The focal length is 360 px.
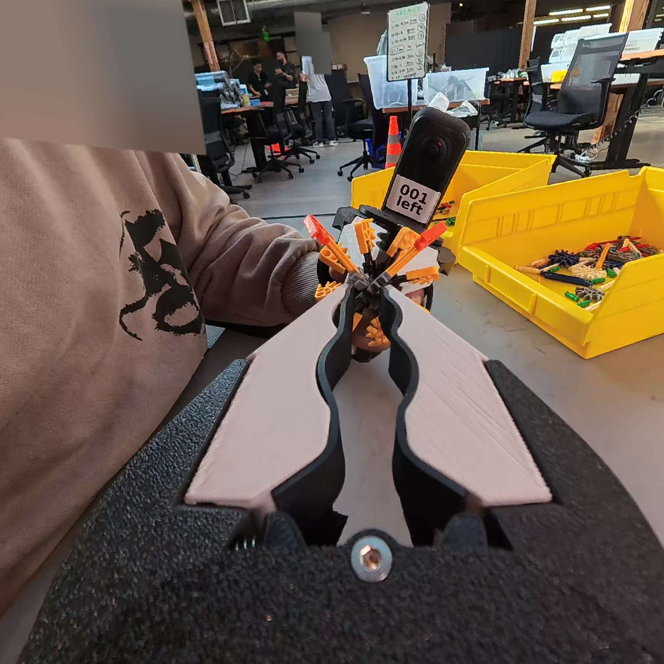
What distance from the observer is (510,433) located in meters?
0.072

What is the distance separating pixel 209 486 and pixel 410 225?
0.264 meters

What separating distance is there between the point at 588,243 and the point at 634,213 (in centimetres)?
7.8

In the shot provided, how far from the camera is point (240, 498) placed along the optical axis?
6.6cm

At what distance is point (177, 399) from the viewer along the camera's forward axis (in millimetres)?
344

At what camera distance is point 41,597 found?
22.8 centimetres

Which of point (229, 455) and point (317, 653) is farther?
point (229, 455)

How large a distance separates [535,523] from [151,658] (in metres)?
0.057

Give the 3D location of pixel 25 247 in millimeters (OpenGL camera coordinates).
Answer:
(-185, 52, -243)

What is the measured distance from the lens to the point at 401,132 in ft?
8.534

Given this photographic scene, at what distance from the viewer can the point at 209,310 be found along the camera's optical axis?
17.30 inches

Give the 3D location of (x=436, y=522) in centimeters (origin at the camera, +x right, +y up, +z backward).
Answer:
(2.2, -3.9, -7.2)

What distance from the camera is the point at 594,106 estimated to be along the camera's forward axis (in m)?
2.744

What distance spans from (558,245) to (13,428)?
581 millimetres

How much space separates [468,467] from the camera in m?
0.067

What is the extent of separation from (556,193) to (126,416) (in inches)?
20.52

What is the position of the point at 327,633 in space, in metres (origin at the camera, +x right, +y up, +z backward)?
(0.000, -0.037, -0.045)

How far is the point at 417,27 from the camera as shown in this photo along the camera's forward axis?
71.95 inches

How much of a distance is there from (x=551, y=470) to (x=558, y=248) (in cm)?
51.5
